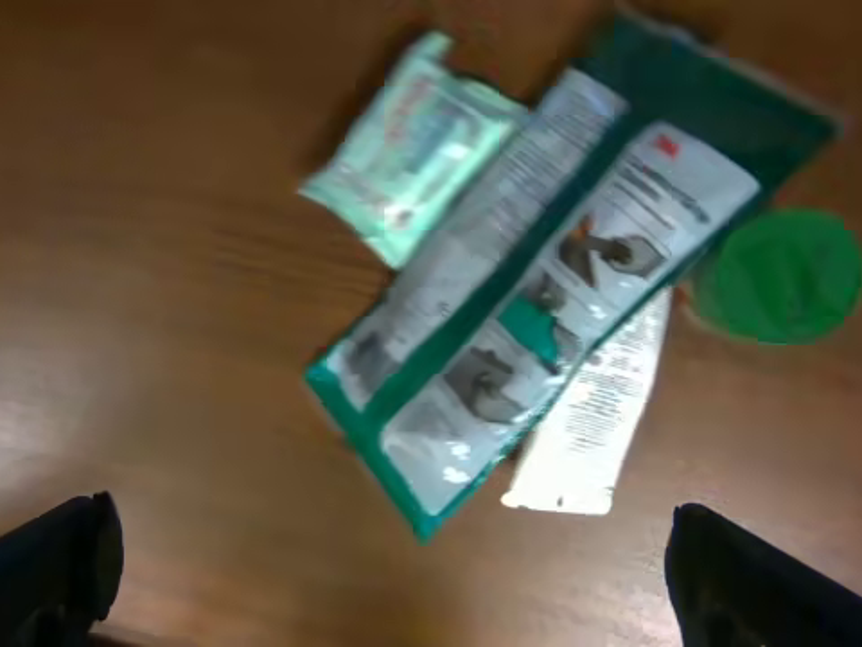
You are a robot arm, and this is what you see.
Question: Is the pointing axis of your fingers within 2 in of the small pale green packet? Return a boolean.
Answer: True

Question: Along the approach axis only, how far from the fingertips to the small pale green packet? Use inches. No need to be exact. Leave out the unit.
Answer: 11

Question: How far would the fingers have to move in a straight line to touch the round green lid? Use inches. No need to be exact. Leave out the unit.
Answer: 11

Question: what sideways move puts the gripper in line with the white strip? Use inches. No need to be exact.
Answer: right: 5

